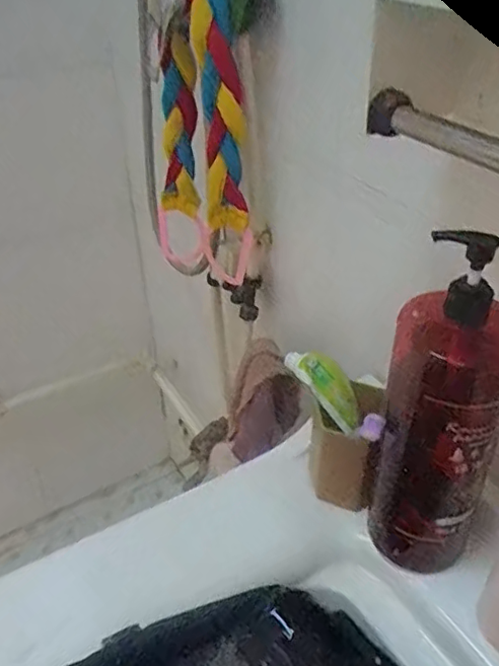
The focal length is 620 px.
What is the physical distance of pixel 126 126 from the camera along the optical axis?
1117 mm

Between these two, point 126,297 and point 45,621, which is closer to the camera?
point 45,621

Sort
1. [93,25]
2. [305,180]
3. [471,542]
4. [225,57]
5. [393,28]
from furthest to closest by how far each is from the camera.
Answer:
[93,25]
[305,180]
[225,57]
[471,542]
[393,28]

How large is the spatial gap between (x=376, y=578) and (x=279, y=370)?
0.808ft

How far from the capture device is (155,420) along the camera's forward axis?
157.5 cm

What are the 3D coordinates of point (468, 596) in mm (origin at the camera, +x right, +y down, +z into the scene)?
(186, 225, 526)

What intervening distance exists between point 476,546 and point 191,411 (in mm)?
1121

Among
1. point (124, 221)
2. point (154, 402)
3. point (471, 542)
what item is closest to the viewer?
point (471, 542)

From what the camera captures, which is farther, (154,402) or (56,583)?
(154,402)

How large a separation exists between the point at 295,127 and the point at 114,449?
1.076 m

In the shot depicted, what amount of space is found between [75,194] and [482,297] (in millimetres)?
897

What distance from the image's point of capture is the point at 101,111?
105.2 centimetres

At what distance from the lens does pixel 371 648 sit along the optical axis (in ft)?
1.629

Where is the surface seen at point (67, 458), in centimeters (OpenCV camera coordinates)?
(-43.5, 30.0, 148.2)

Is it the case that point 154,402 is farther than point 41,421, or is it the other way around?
point 154,402

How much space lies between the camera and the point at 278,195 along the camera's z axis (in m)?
0.747

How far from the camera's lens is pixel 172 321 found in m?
1.446

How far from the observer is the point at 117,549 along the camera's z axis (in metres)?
0.596

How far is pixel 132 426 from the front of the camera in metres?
1.537

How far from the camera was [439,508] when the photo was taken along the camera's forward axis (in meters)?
0.468

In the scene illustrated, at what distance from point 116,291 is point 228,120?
2.405ft

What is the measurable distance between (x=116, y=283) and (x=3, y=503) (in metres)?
0.592

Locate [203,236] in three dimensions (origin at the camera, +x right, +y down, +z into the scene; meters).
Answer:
(-0.063, -0.132, 0.843)
